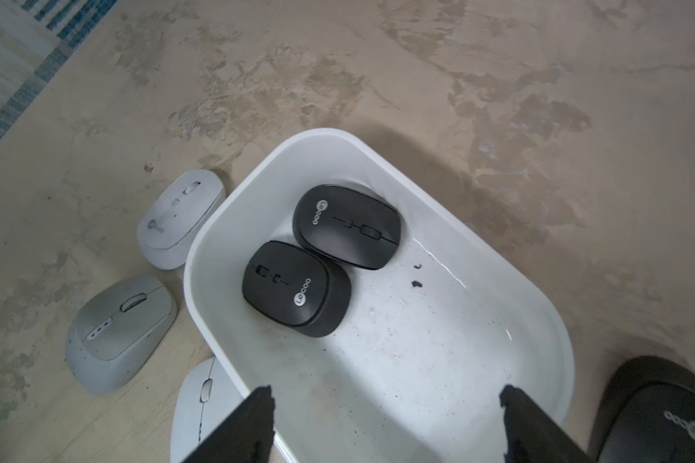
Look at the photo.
depth reading for the black mouse located at 346,226: 24.4 centimetres
the black mouse located at 346,226 L/R: left
